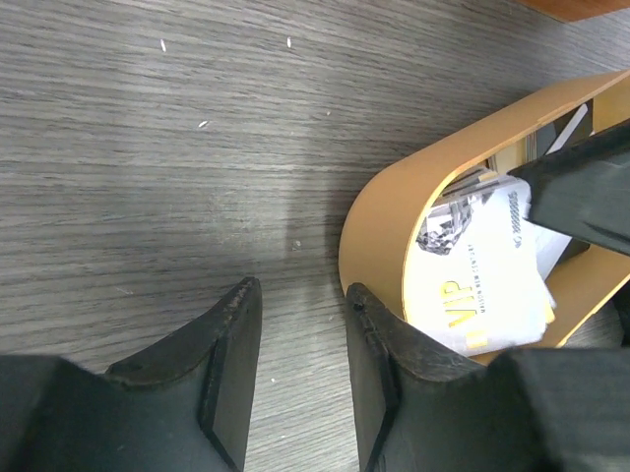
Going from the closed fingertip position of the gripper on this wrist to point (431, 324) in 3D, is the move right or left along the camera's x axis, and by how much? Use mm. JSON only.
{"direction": "right", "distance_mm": 48}

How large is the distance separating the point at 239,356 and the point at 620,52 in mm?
299

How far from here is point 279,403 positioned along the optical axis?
0.538ft

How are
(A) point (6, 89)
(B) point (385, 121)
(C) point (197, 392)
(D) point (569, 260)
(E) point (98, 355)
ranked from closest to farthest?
(C) point (197, 392), (A) point (6, 89), (E) point (98, 355), (B) point (385, 121), (D) point (569, 260)

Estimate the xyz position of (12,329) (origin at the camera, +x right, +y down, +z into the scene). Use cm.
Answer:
(-8.3, 2.6, 11.3)

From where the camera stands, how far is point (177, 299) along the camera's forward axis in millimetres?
137

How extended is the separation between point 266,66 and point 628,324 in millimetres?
284

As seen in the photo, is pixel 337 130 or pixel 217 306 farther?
pixel 337 130

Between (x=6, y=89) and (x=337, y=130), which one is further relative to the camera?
(x=337, y=130)

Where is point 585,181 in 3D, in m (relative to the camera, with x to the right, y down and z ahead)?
(0.069, -0.014, 0.108)

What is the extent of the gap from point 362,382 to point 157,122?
0.09 meters

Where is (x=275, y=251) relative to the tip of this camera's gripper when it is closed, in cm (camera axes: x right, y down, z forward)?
(-1.0, -1.3, 0.4)

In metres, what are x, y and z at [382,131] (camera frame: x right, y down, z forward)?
(0.027, -0.042, 0.172)

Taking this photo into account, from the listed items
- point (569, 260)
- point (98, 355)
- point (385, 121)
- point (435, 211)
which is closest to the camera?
point (98, 355)

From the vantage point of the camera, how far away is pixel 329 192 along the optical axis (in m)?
0.16

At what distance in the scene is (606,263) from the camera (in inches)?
8.76

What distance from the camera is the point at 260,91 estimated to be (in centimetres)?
14.2

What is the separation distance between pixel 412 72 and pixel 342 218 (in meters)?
0.07

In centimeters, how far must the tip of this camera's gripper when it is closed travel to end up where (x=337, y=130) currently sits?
6.1

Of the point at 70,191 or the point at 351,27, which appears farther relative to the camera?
the point at 351,27

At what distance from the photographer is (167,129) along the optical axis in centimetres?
12.8

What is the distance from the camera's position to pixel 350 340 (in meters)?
0.12

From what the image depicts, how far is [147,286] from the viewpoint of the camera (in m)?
0.13

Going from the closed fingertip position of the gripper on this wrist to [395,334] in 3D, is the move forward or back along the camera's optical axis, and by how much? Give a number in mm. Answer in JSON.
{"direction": "back", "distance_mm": 56}

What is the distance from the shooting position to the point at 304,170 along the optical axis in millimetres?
156

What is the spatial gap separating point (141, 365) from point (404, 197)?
0.10 metres

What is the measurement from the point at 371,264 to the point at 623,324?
0.23 m
